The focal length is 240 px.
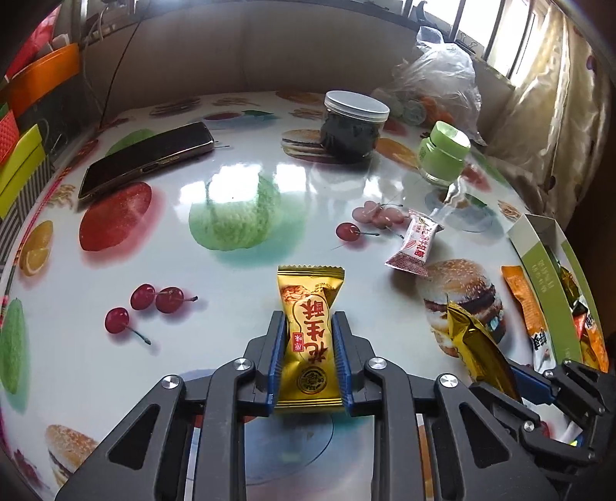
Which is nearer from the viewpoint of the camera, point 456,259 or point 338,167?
point 456,259

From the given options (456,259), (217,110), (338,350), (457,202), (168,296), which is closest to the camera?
(338,350)

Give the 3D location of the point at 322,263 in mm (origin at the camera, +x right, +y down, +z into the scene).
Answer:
(11, 3, 154)

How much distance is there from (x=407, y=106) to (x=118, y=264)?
18.25 inches

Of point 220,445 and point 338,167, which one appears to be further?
point 338,167

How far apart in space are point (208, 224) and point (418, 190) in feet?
0.671

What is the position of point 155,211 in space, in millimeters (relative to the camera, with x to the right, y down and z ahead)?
(-122, -38, 161)

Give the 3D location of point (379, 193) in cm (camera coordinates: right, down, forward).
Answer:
(6.8, -6.1, 20.7)

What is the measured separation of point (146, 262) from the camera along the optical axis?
0.136m

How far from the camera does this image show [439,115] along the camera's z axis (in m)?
0.335

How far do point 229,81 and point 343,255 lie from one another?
41.0cm

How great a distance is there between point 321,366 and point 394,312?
65 mm

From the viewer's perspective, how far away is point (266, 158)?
8.46 inches

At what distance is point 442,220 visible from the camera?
20.0cm

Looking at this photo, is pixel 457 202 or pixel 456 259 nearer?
pixel 456 259

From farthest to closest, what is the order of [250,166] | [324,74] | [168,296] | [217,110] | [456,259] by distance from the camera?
1. [324,74]
2. [217,110]
3. [250,166]
4. [456,259]
5. [168,296]

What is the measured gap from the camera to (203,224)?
0.524 feet

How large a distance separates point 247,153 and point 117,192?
5.48 inches

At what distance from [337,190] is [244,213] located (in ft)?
0.272

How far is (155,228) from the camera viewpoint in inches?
5.98

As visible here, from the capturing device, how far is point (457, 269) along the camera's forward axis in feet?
0.551

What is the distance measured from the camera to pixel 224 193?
18.0 centimetres

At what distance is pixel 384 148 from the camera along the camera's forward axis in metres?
0.264
